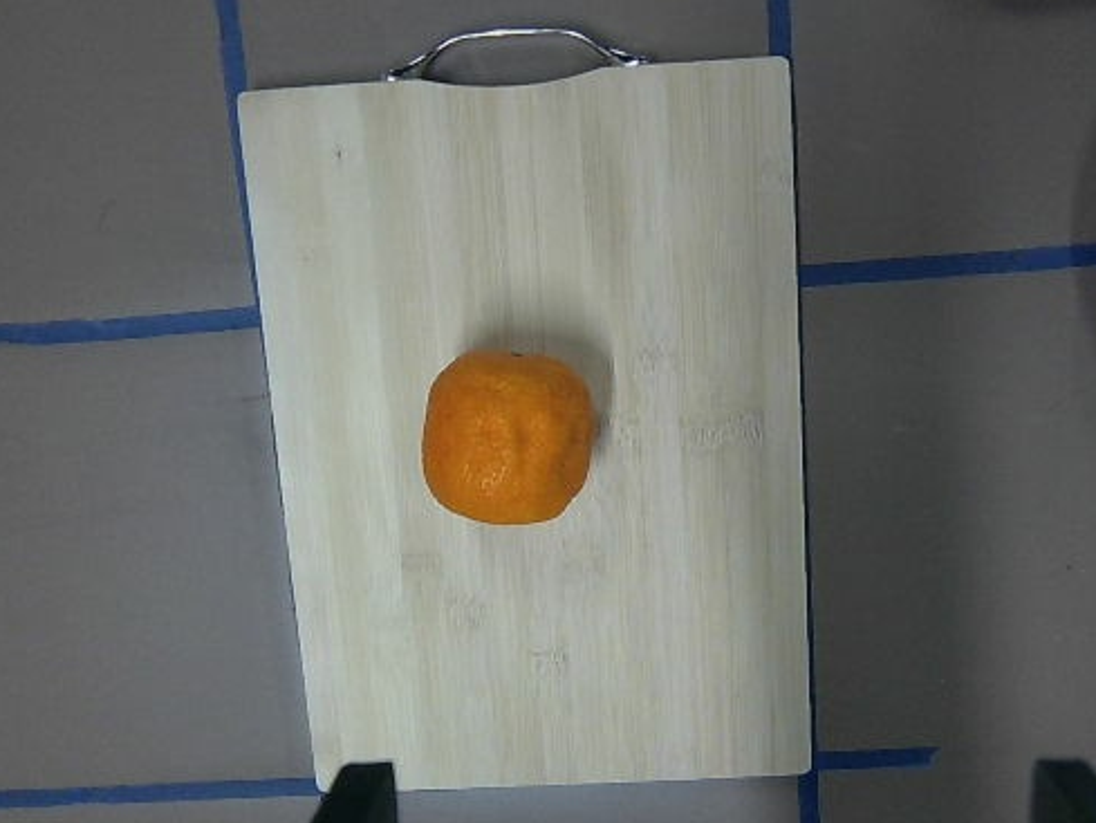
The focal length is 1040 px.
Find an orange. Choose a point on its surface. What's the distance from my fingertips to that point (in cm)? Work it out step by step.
Where the fingertips would meet: at (705, 786), depth ≈ 16.0 cm
Orange: at (507, 415), depth ≈ 41.0 cm
Ahead = object depth - fingertip depth = 41.0 - 16.0 = 25.0 cm
Right of the fingertips ≈ -6.0 cm
Down from the fingertips ≈ -5.6 cm
Total distance = √(ahead² + right² + down²) = √(25.0² + (-6.0)² + (-5.6)²) = 26.3 cm
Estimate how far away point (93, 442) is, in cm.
49.0
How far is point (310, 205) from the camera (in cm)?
46.0
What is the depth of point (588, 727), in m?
0.500
